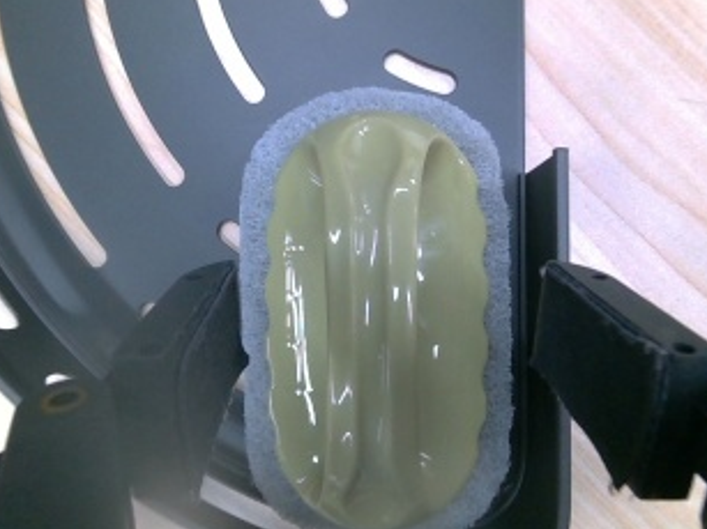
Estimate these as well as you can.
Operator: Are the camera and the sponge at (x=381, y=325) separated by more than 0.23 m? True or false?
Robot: False.
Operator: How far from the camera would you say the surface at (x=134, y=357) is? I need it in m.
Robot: 0.070 m.
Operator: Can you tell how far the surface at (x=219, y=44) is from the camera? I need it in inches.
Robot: 6.9 in.
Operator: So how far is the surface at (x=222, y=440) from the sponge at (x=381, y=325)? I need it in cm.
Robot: 10.4 cm.
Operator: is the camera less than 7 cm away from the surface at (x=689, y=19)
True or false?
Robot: False.
